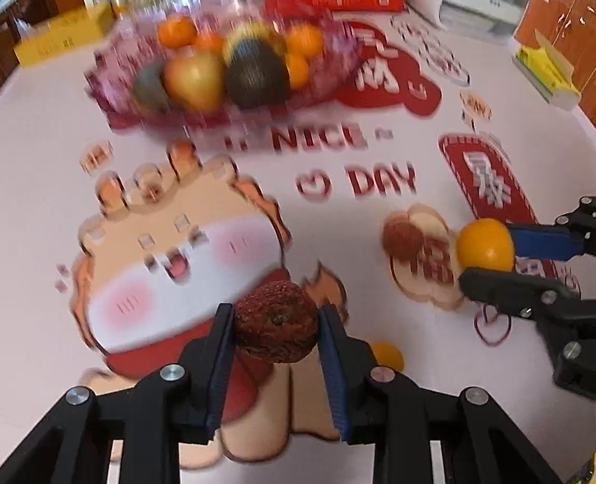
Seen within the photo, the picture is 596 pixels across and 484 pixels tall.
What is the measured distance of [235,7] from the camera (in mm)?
322

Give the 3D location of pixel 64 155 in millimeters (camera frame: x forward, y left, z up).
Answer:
(261, 245, 91)

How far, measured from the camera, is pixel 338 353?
0.09 meters

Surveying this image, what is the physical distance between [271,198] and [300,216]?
2.8cm

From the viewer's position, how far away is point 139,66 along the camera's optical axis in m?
0.28

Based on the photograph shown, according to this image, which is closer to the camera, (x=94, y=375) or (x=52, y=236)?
(x=94, y=375)

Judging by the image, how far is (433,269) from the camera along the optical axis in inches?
9.50

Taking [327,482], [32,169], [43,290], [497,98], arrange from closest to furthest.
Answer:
[327,482] < [43,290] < [32,169] < [497,98]

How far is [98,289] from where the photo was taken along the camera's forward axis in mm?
206

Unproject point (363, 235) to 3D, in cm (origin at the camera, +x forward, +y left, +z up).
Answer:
(25.0, -5.3, 0.5)

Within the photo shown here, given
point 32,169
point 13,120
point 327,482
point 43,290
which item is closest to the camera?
point 327,482

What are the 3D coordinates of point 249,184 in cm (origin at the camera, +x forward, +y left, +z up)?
(26.1, 4.1, 4.8)

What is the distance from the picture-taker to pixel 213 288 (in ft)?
0.71

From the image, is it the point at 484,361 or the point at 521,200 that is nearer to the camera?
the point at 484,361

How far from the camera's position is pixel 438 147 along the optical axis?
309mm

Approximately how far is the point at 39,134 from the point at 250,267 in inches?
12.56

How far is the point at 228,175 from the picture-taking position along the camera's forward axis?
0.26 metres

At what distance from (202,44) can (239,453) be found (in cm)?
38.6

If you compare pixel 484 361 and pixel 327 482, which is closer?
pixel 327 482

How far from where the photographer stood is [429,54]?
41.6cm

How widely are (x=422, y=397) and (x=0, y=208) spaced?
386 mm

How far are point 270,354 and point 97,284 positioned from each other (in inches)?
6.78

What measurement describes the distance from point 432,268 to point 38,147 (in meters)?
0.43
